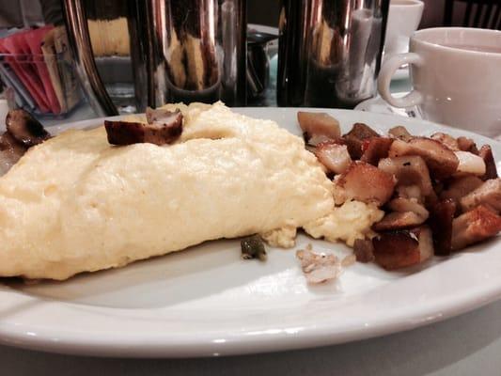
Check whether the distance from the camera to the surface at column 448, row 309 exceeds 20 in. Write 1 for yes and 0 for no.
0

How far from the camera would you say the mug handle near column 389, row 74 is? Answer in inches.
about 19.4 in

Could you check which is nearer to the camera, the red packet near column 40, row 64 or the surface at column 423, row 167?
the surface at column 423, row 167

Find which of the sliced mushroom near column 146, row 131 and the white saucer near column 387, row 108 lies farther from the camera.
the white saucer

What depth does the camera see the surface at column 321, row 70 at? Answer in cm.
about 52.5 cm

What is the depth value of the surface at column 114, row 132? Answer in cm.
about 36.5 cm

